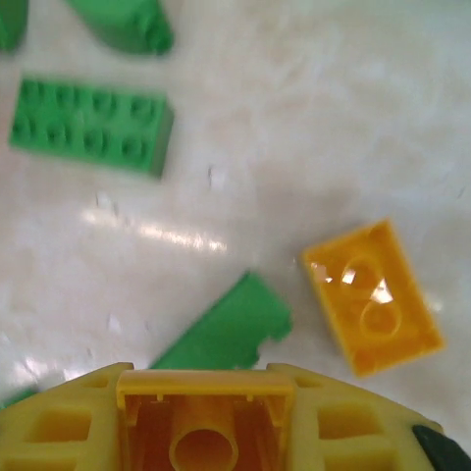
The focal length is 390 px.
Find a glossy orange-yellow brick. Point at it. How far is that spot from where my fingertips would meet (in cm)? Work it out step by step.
Where the fingertips would meet: pixel (190, 385), depth ≈ 9.3 cm
Glossy orange-yellow brick: pixel (385, 328), depth ≈ 13.2 cm
Forward = object depth - fingertip depth = 13.2 - 9.3 = 3.9 cm
Right of the fingertips ≈ 6.8 cm
Down from the fingertips ≈ -0.5 cm
Distance = √(forward² + right² + down²) = √(3.9² + 6.8² + (-0.5)²) = 7.9 cm
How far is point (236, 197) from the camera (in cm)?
16.3
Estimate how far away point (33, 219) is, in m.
0.179
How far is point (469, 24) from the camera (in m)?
0.149
